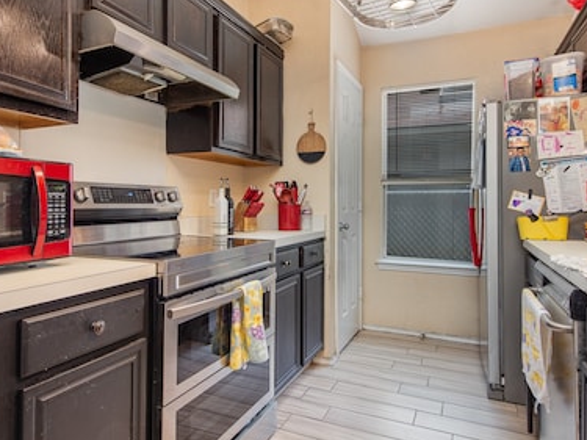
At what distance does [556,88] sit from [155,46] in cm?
213

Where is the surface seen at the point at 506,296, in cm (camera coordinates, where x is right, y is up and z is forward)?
(120, -42, 241)

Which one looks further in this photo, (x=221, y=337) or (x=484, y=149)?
(x=484, y=149)

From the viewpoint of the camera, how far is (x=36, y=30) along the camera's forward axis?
132cm

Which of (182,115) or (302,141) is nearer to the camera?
(182,115)

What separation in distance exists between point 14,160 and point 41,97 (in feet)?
1.31

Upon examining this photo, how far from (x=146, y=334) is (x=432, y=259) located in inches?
114

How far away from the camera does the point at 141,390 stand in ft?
4.31

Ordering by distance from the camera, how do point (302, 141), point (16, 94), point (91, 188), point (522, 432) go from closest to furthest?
point (16, 94)
point (91, 188)
point (522, 432)
point (302, 141)

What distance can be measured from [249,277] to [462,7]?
2.70 metres

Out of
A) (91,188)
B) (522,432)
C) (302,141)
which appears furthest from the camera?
(302,141)

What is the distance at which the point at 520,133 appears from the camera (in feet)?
7.54

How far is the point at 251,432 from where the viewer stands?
6.18ft

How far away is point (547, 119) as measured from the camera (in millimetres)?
2242

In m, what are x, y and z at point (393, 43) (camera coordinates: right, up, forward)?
(0.89, 1.58, 3.60)

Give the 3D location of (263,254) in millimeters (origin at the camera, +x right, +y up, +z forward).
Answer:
(-148, -161, 2008)

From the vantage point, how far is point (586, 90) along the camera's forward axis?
240 cm

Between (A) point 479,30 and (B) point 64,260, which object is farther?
(A) point 479,30

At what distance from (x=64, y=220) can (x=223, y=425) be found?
1.03m

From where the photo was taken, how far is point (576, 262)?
1.43 meters

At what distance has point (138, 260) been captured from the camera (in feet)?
4.40

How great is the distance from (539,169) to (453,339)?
5.76 ft

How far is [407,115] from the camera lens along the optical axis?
369cm
